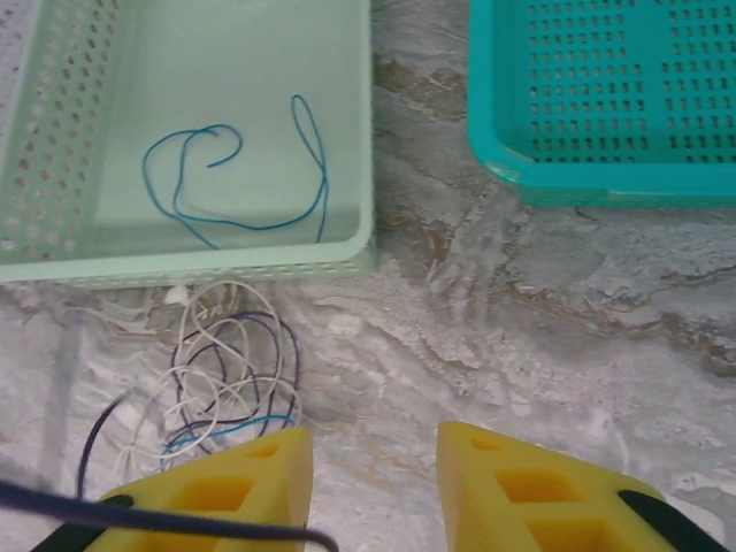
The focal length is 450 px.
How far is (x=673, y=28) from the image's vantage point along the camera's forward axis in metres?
0.33

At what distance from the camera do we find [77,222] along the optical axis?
35.1cm

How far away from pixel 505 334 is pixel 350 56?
0.835 feet

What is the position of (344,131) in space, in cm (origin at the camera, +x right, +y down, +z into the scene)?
(-2.0, -11.3, 35.1)

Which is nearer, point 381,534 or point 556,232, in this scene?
point 381,534

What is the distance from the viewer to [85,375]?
0.34 meters

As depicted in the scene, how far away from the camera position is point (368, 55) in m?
0.27

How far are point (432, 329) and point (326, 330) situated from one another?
7.4 cm

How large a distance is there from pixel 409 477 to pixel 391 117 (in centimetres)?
26.0

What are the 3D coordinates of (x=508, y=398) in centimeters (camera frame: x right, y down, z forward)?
(8.8, 7.7, 28.2)

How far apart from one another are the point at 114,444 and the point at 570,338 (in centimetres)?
32.2

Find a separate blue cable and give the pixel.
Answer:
(209, 165)

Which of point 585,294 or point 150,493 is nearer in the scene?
point 150,493

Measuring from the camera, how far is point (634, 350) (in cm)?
27.7

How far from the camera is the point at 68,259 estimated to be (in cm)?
34.0

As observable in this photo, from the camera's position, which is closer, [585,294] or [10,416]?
[585,294]

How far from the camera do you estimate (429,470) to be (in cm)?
27.8

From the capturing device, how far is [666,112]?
31.1 cm
